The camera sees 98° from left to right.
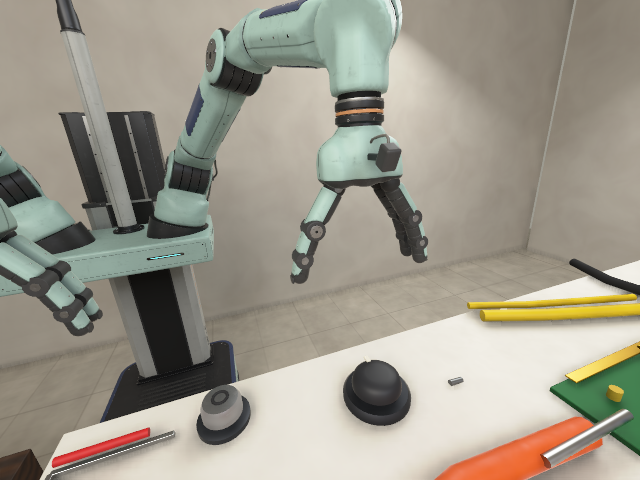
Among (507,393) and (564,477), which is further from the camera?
(507,393)

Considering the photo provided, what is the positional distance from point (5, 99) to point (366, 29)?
196.6 centimetres

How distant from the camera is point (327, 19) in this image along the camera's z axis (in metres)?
0.29

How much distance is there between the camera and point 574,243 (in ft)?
8.32

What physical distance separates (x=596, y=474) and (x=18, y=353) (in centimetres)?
257.8

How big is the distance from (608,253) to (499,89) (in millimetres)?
1636

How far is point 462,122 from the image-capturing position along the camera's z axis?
228.4 cm

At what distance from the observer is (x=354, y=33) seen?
289 mm

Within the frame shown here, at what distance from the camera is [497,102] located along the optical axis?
234.4cm

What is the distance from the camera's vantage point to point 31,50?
1341mm

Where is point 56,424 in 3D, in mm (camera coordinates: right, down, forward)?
(-1235, 864, 1307)

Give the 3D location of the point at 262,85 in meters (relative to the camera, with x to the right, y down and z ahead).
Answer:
(-0.354, -0.950, 1.716)

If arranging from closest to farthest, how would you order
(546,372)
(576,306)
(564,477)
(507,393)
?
(564,477), (507,393), (546,372), (576,306)

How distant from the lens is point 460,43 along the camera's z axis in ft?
6.82

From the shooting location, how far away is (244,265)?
2.01m

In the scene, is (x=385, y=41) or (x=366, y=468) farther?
(x=366, y=468)

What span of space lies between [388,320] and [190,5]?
219.6cm

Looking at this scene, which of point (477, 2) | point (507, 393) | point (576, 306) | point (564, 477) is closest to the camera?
point (564, 477)

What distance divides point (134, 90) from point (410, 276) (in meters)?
2.38

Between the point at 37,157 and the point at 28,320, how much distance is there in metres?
0.96

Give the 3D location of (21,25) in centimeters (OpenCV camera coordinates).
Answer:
(-139.8, -100.5, 130.6)

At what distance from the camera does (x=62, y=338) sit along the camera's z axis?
1745mm

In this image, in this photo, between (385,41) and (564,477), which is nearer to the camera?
(385,41)
